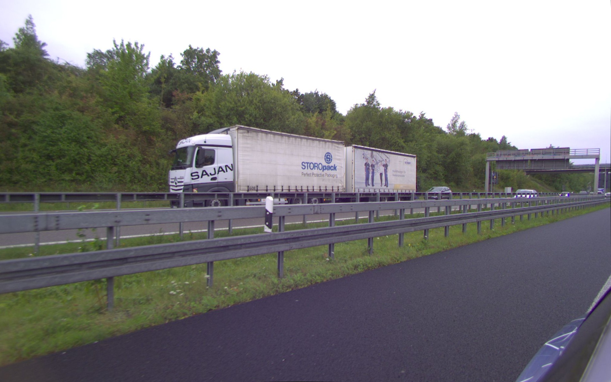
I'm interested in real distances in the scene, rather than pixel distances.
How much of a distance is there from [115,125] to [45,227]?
25.0 meters

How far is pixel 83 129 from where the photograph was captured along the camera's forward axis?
74.8ft

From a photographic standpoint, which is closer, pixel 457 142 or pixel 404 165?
pixel 404 165

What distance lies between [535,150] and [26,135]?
69.9 meters

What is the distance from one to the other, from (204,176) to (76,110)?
17.2 m

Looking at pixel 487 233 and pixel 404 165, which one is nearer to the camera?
pixel 487 233

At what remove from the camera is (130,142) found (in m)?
25.9

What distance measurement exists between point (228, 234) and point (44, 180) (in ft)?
65.5

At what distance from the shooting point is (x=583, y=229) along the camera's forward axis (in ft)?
39.6

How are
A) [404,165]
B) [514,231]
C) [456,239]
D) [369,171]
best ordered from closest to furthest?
[456,239], [514,231], [369,171], [404,165]

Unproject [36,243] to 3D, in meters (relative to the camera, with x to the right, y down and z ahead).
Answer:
(-5.30, 1.08, 6.33)

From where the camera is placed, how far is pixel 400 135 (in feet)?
159

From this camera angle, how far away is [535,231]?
443 inches

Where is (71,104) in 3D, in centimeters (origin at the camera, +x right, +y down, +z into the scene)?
(-1725, -598, 2366)

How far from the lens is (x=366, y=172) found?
21498mm

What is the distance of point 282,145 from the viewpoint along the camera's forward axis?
16709mm

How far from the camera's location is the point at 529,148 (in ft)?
189

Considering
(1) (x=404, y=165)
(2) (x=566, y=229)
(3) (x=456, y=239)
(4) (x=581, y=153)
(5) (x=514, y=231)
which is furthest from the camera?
(4) (x=581, y=153)

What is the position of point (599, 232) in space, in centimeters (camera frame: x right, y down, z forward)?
(1058, 155, 1122)

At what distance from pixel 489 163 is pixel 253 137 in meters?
60.6

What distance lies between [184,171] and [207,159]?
4.66 feet

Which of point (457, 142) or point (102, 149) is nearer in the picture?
point (102, 149)

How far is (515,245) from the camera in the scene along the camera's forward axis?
27.8 ft
